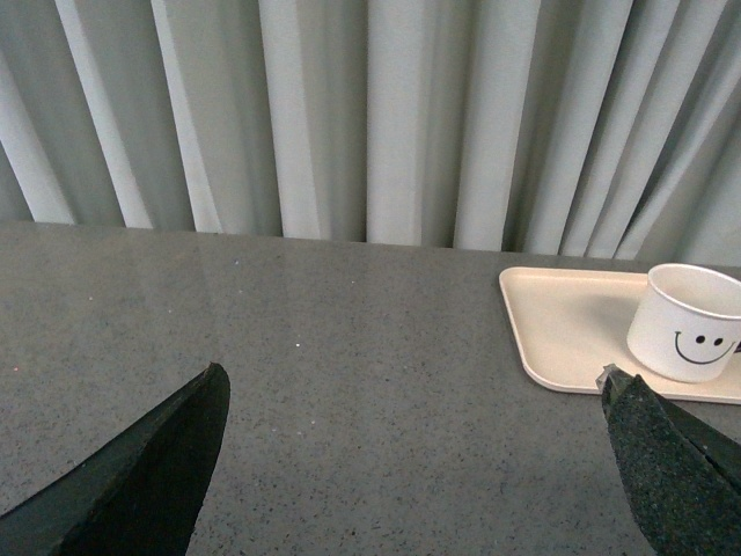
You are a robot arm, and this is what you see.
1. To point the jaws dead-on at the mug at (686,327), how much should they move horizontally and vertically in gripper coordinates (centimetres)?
Go 26.9 centimeters right and 16.3 centimeters down.
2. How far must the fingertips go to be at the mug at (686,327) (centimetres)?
I'd put it at 40.3 centimeters.
